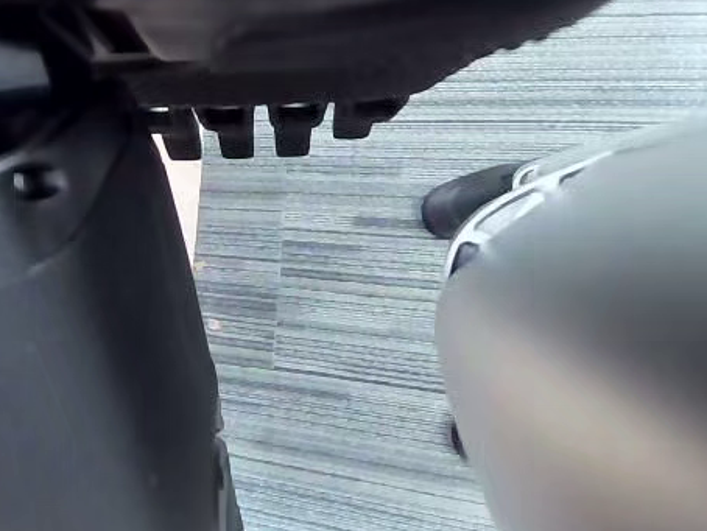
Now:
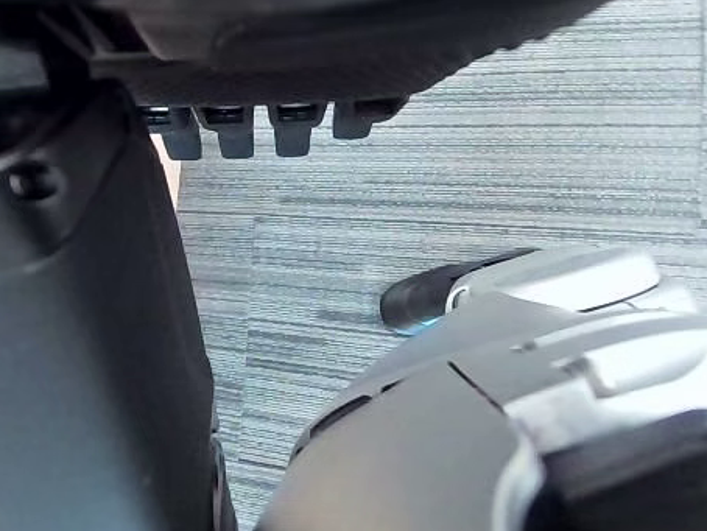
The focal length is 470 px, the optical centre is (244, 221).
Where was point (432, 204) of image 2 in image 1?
[475, 103]
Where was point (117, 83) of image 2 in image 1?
on the gripper
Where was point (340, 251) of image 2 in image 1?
[378, 155]
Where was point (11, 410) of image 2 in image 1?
moved
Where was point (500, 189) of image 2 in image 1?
[546, 84]
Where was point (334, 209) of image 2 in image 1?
hidden
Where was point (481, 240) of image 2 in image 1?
[526, 138]
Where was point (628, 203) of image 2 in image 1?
[676, 95]
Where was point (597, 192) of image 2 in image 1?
[645, 84]
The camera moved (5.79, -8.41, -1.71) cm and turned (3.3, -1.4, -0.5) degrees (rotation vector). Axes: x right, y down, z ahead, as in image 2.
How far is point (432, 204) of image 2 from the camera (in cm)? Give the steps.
Same point in image 1: (475, 103)
Lens distortion: small
With the camera's turn undone = (475, 103) rotated by (-3.3, 1.4, 0.5) degrees = (487, 132)
Shift in y = 132 − 204 = -72 px
Pixels from centre = 132 − 221 = -89 px
Depth = (focal length × move down − pixels from centre × move ahead) / shift = (470 × (-8.41) − (-89) × (-1.71)) / (-72) = (-3952.7 − 152.19) / (-72) = -4104.89 / (-72) = 57.0 cm
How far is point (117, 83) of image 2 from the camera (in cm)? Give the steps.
Same point in image 1: it moves with the camera, so can't triangulate
Depth by eye ≈ 6.7 cm
